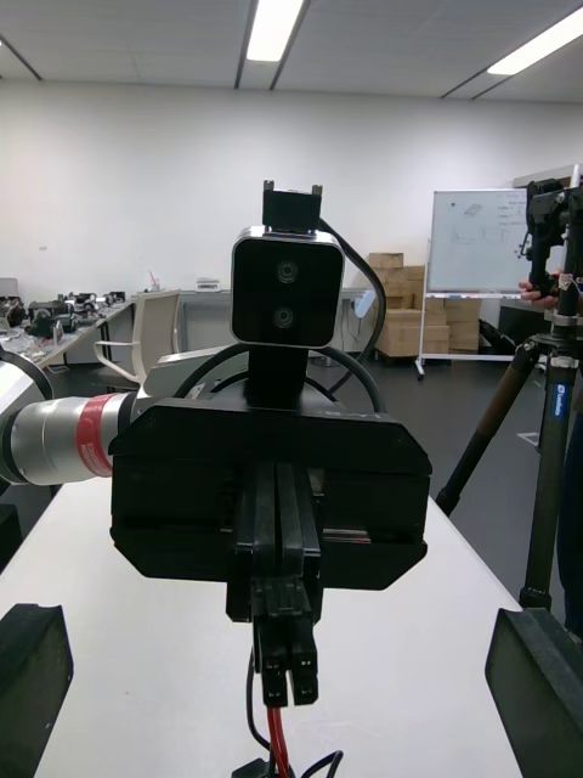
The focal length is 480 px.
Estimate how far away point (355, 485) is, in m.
0.18
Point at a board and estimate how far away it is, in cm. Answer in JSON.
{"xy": [480, 238], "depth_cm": 431.3}
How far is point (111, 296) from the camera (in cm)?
438.2
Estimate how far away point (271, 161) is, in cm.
475.6
